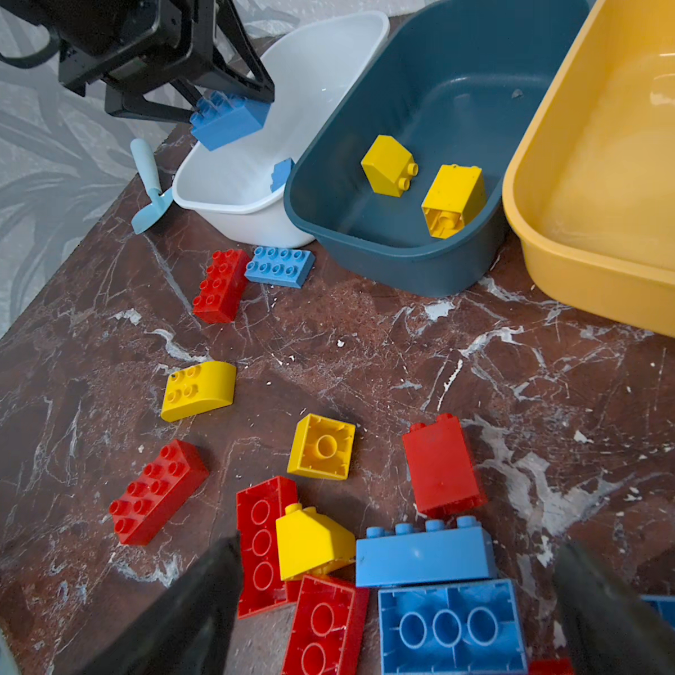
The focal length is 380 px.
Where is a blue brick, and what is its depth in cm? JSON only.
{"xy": [434, 556], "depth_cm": 17.6}
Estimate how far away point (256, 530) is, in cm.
23.1
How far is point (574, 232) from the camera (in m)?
0.255
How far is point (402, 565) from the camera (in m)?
0.179
